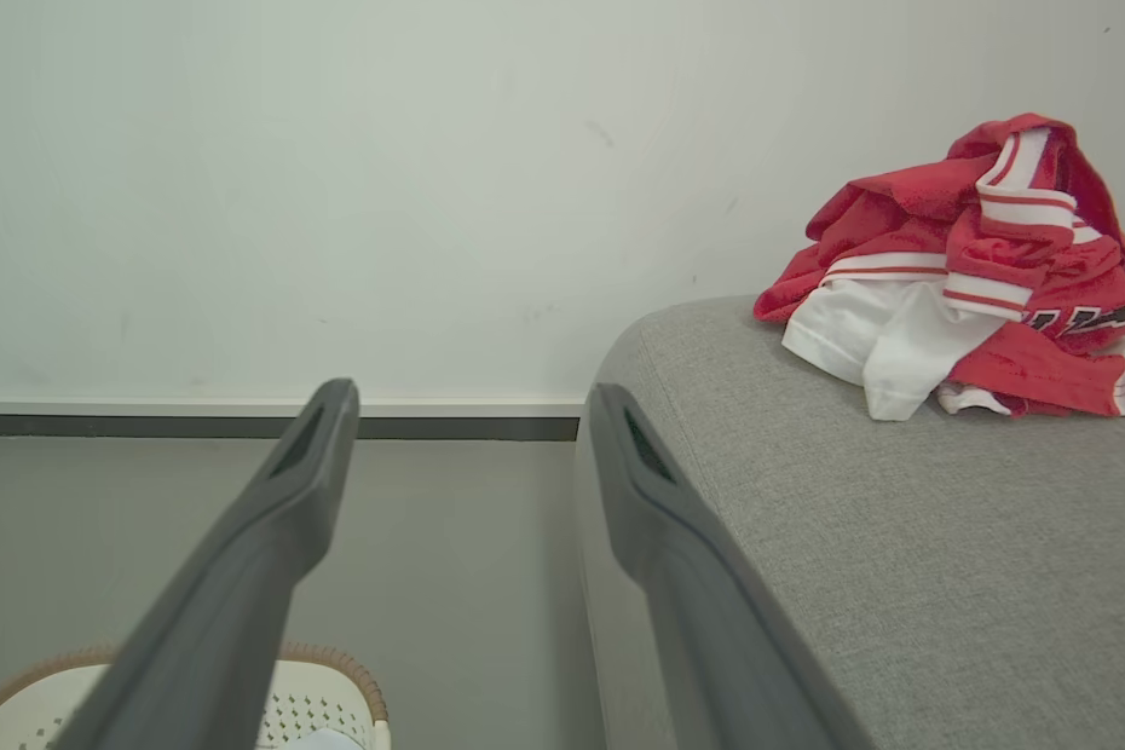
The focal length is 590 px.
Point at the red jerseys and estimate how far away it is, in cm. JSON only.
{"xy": [990, 266], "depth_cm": 27.9}
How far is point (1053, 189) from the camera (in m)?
0.279
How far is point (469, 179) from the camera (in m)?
0.699
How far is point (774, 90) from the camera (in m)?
0.635
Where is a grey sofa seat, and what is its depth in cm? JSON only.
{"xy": [919, 581], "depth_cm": 24.1}
